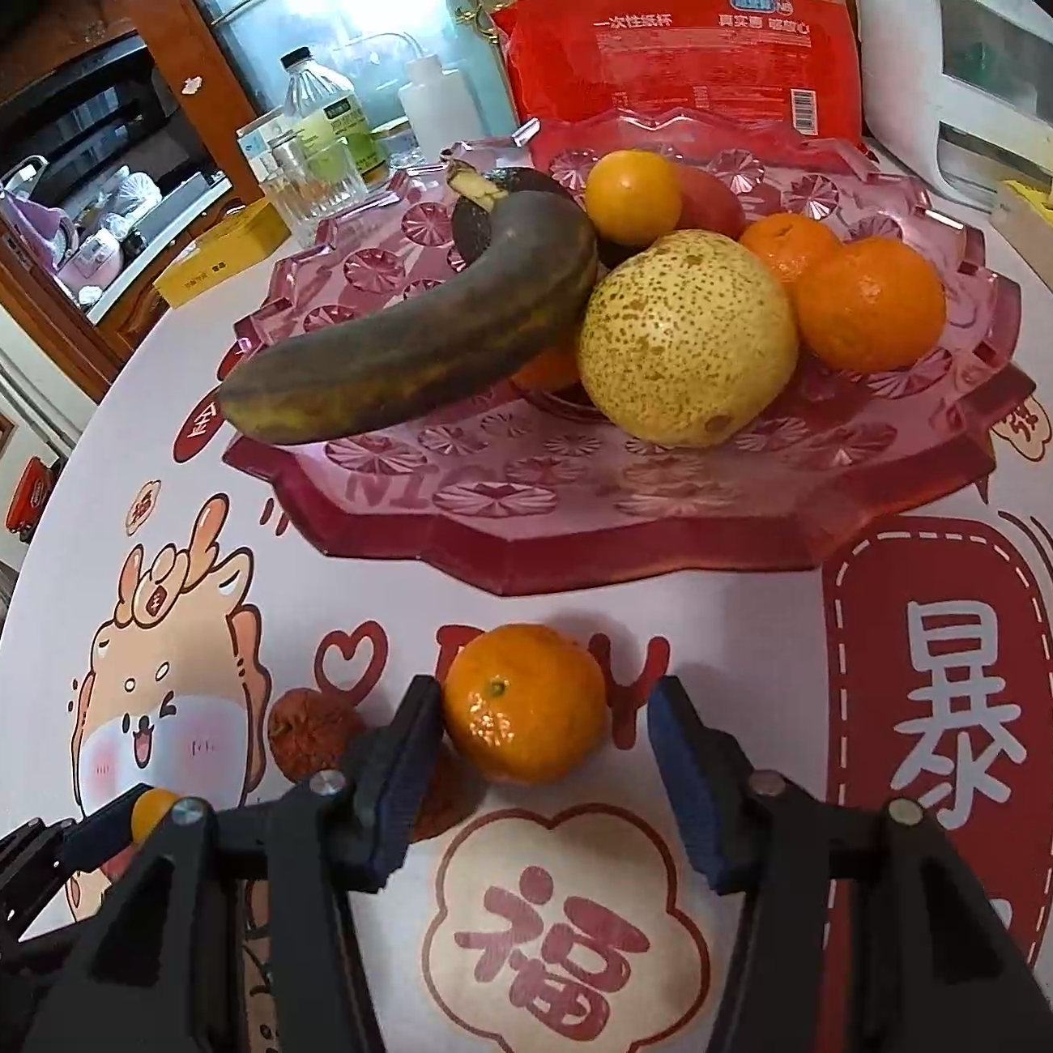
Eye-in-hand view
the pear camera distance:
10.7 centimetres.
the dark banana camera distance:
10.0 centimetres.
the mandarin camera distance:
10.4 centimetres.
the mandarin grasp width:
3.8 centimetres.
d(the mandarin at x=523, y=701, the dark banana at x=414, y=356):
7.9 centimetres.
